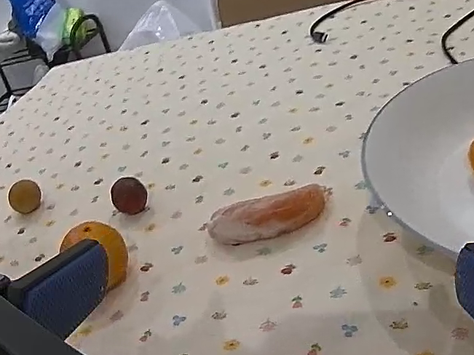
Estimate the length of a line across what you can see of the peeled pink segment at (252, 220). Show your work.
Real span: about 7.0 cm
Opposite edges: (208, 231), (326, 202)
Span in the image = sqrt((326 - 208)^2 + (231 - 202)^2) = 122 px
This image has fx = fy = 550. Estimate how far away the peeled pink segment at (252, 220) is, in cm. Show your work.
Distance = focal length * real span / span in the image = 550 * 7.0 / 122 = 31.6 cm
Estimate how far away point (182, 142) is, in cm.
43.4
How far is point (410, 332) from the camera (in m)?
0.23
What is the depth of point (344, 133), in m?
0.39
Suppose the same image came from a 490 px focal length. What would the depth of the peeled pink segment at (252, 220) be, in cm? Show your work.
Distance = focal length * real span / span in the image = 490 * 7.0 / 122 = 28.1 cm
